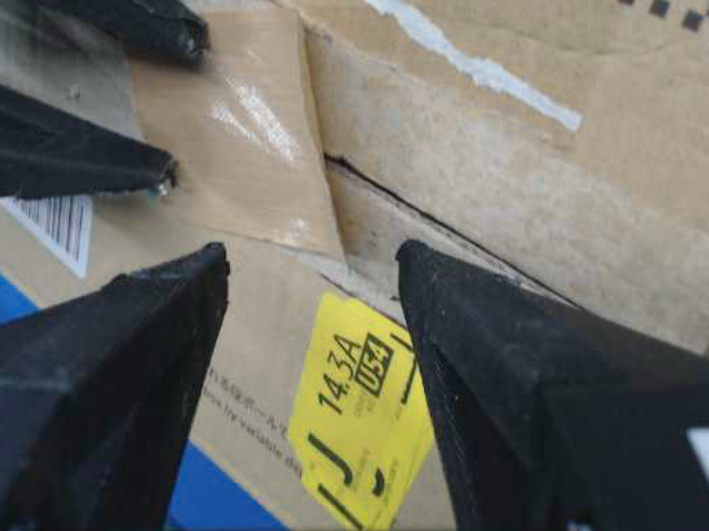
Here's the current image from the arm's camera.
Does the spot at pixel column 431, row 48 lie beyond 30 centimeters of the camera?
no
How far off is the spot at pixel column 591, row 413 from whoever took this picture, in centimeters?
7.6 centimeters
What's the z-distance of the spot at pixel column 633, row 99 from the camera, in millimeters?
138 millimeters
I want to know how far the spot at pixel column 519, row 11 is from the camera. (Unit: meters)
0.147 meters
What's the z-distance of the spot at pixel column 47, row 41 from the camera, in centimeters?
22.3 centimeters
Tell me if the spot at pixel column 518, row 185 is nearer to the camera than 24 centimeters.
yes
